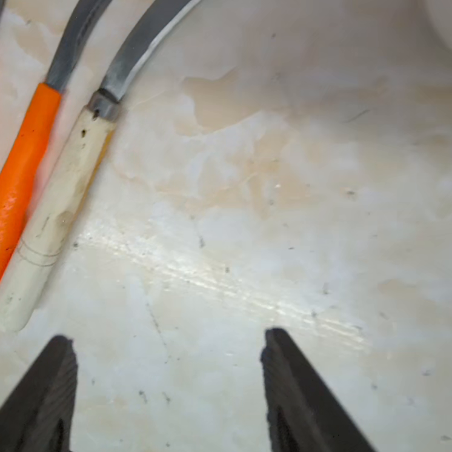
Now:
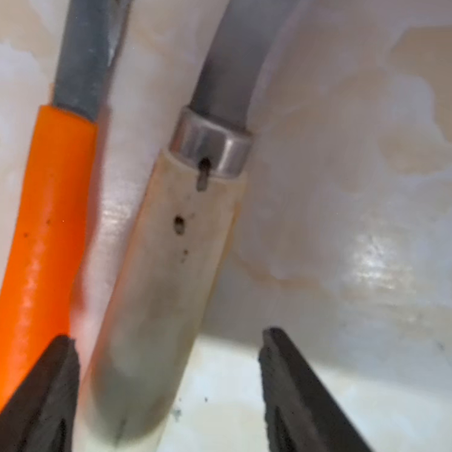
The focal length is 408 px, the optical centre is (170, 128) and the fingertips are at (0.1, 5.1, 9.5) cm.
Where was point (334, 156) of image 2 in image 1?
[155, 124]
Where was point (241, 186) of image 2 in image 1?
[113, 125]
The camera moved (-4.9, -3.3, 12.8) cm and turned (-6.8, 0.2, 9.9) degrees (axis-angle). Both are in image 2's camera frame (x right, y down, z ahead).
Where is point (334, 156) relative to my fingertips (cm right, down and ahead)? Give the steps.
Same point in image 1: (155, 124)
Lens distortion: small
Without the rotation = (155, 124) rotated by (6.8, -0.2, -9.9) degrees = (149, 78)
Shift in x = 149 - 334 = -185 px
Pixels from centre = 149 - 170 = -21 px
Depth = (focal length * move right - pixels from centre * move ahead) / shift = (408 * (-4.9) - (-21) * 12.8) / (-185) = (-1999.2 - (-268.8)) / (-185) = -1730.4 / (-185) = 9.4 cm
Right of the camera = (x - centre x) * depth / focal length = (334 - 170) * 9.4 / 408 = 3.8 cm
Down from the camera = (y - centre y) * depth / focal length = (156 - 128) * 9.4 / 408 = 0.6 cm
From the fingertips = (right, down, depth) - fingertips = (3.8, 0.6, 9.4) - (0.1, 5.1, 9.5) = (3.7, -4.5, -0.1) cm
Would closing now pinch that exact spot? no
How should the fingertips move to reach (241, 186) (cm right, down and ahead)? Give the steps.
Same point in image 1: (113, 125)
Lens distortion: small
Without the rotation = (113, 125) rotated by (6.8, -0.2, -9.9) degrees = (107, 87)
Shift in x = 107 - 241 = -134 px
Pixels from centre = 107 - 170 = -63 px
Depth = (focal length * move right - pixels from centre * move ahead) / shift = (408 * (-4.9) - (-63) * 12.8) / (-134) = (-1999.2 - (-806.4)) / (-134) = -1192.8 / (-134) = 8.9 cm
Right of the camera = (x - centre x) * depth / focal length = (241 - 170) * 8.9 / 408 = 1.5 cm
Down from the camera = (y - centre y) * depth / focal length = (186 - 128) * 8.9 / 408 = 1.3 cm
From the fingertips = (right, down, depth) - fingertips = (1.5, 1.3, 8.9) - (0.1, 5.1, 9.5) = (1.4, -3.8, -0.6) cm
Would closing now pinch that exact spot? no
